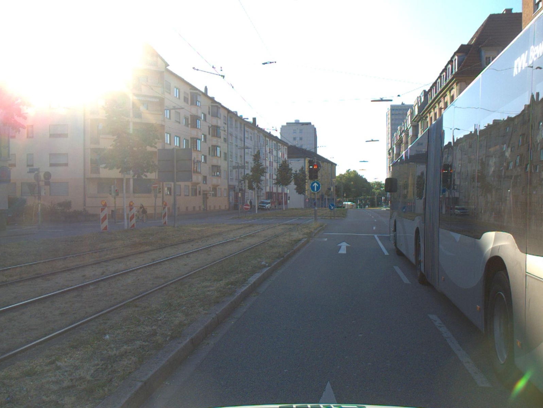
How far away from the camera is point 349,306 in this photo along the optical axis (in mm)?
7958

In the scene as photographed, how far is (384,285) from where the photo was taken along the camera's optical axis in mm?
10152

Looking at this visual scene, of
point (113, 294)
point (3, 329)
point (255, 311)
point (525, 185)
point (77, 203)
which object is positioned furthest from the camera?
point (77, 203)

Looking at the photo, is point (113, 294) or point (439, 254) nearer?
point (439, 254)

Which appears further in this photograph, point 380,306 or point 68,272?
point 68,272

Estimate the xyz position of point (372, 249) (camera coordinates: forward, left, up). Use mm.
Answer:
(18162, -3379, -1431)

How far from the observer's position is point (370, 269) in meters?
12.5

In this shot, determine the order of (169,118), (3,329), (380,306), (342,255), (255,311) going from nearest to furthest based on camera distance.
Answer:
(3,329) < (255,311) < (380,306) < (342,255) < (169,118)

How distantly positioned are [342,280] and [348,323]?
3.86 metres

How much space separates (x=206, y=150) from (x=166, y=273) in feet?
220

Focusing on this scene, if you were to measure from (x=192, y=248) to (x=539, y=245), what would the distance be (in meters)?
14.8

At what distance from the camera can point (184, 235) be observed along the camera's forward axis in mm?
25023

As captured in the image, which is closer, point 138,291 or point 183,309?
point 183,309

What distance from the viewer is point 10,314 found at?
7374 millimetres

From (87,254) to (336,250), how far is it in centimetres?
752

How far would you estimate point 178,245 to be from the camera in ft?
63.4

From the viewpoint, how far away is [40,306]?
26.3 ft

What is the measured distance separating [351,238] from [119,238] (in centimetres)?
949

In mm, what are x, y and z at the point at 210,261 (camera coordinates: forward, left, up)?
(13798, 1530, -1362)

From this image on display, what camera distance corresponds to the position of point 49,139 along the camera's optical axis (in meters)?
56.3

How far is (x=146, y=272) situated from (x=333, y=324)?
19.7 feet

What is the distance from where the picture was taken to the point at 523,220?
4168 mm

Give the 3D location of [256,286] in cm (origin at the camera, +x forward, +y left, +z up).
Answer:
(940, 26, -134)
